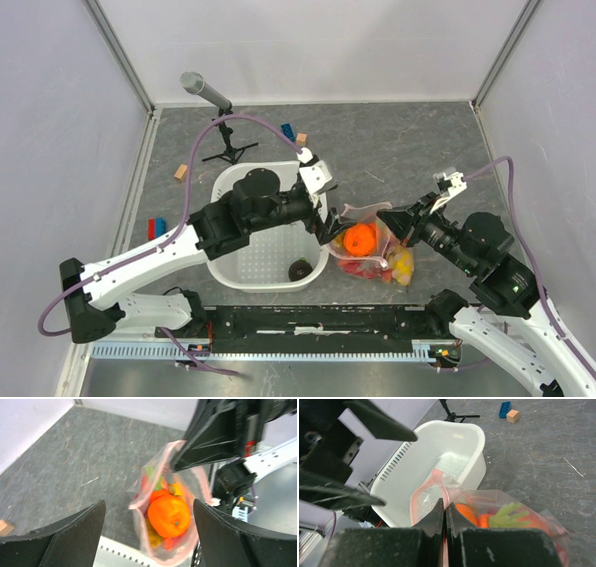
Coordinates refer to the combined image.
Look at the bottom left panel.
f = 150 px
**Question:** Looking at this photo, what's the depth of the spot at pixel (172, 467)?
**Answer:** 19.1 centimeters

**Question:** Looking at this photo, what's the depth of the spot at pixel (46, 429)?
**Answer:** 65.5 centimeters

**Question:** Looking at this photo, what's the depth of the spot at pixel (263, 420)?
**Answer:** 15.5 centimeters

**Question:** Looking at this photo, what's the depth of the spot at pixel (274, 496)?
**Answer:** 50.9 centimeters

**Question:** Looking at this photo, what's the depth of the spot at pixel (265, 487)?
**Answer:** 52.6 centimeters

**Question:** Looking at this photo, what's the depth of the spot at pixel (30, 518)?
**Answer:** 45.7 centimeters

